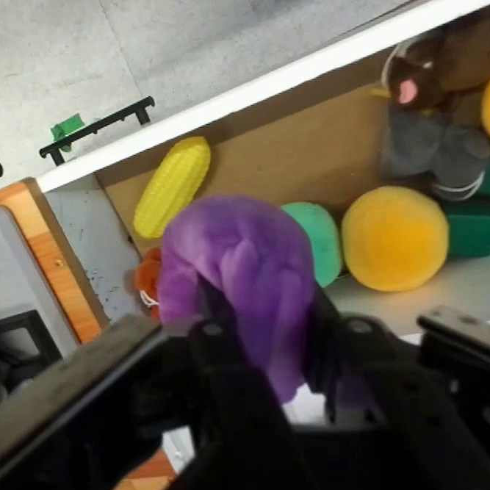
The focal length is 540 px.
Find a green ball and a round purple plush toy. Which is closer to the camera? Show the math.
Green ball: pixel (313, 218), depth ≈ 39.0 cm
Round purple plush toy: pixel (235, 242), depth ≈ 15.0 cm
Comparison: 15.0 < 39.0
Closer to the camera: round purple plush toy
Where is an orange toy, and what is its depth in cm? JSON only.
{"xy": [147, 268], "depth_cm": 42.6}
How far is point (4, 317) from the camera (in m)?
0.41
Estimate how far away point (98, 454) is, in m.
0.10
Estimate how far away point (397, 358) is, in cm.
11.1
